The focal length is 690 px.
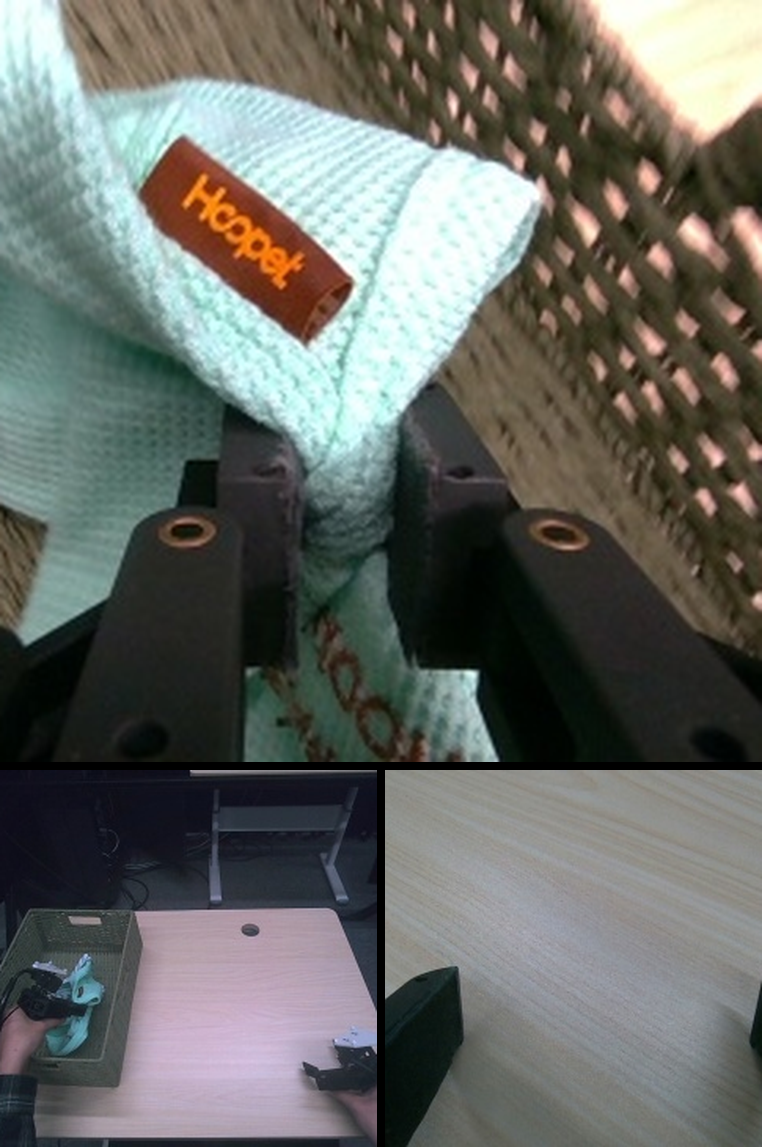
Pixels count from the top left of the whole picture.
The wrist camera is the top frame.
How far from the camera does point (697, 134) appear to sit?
5.08 inches

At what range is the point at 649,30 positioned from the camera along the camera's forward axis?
0.799 feet

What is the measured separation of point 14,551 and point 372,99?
0.148 metres

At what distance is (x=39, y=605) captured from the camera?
121mm

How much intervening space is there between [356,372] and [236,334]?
17 millimetres

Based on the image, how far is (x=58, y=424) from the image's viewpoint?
11.7cm

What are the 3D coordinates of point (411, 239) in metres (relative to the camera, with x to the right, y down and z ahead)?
(0.004, -0.019, 0.096)

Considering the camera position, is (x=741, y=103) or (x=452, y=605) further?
(x=741, y=103)

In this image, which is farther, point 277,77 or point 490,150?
point 277,77

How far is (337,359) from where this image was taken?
0.092m

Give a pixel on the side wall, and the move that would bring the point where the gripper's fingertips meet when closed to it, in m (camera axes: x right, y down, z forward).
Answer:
(741, 318), offset (0.075, -0.019, 0.027)

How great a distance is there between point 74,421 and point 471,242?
0.071m

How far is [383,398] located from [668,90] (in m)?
0.198

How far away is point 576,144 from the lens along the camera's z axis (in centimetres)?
14.8

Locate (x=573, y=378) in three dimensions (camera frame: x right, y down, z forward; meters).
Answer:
(0.049, 0.000, 0.191)

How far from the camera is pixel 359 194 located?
9.9cm

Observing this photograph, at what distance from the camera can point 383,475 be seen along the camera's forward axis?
0.091 m

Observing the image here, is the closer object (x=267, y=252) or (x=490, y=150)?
(x=267, y=252)
